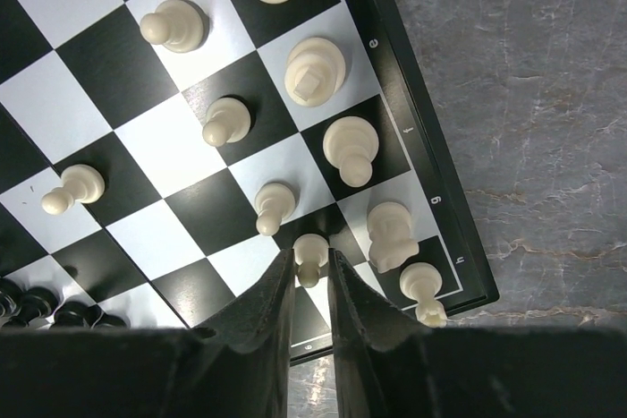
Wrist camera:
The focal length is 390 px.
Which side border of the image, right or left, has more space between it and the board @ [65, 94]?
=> right
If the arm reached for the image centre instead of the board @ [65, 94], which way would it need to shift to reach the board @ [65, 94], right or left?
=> left
